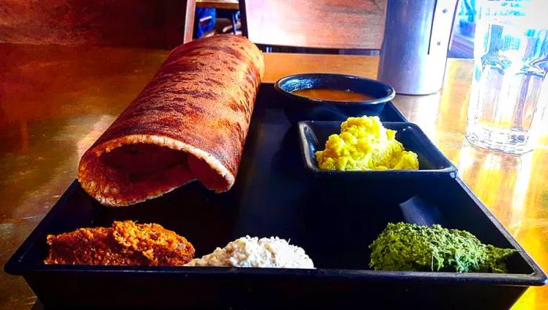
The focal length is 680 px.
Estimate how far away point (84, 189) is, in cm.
41.8
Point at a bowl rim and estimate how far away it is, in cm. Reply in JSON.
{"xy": [335, 102], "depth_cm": 51.3}
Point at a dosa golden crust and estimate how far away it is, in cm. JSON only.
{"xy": [179, 124], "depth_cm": 42.7}
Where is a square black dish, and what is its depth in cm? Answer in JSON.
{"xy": [403, 135], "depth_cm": 47.0}
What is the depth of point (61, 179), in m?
0.458
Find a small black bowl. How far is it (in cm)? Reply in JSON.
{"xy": [332, 106], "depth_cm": 51.5}
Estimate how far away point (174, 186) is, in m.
0.450
